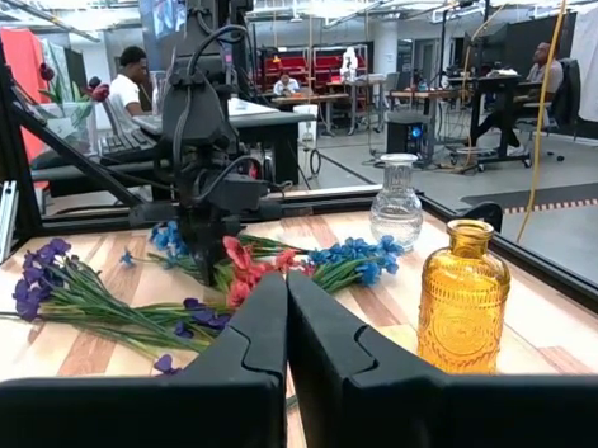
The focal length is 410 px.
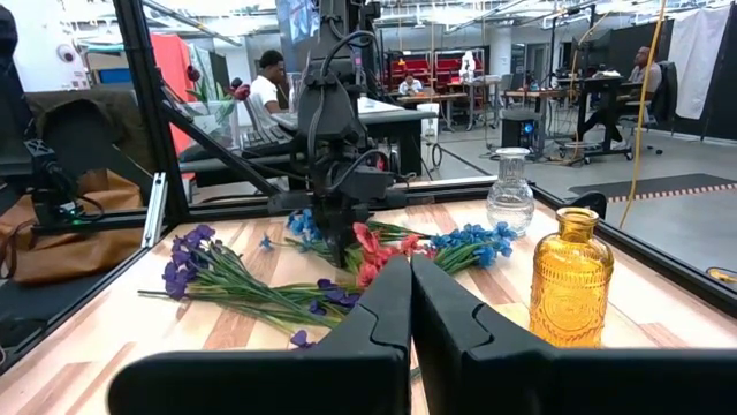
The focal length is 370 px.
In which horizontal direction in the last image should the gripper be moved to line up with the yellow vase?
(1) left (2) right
(2) right
